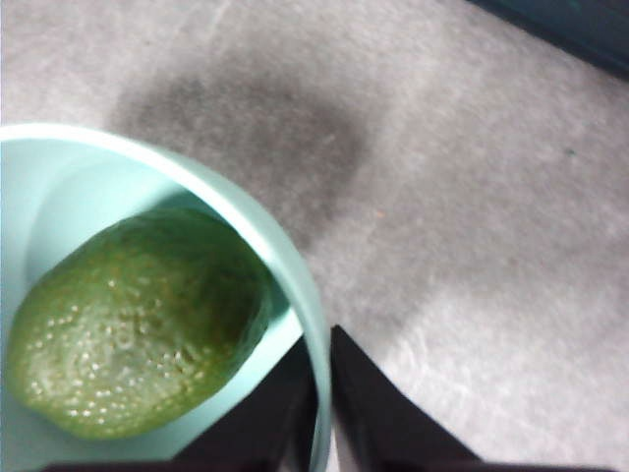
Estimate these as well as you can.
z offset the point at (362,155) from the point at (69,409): 2.3 cm
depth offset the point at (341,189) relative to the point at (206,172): 2.9 cm
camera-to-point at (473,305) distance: 14.2 cm
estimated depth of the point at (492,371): 14.6 cm
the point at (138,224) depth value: 12.3 cm
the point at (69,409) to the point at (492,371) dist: 12.5 cm
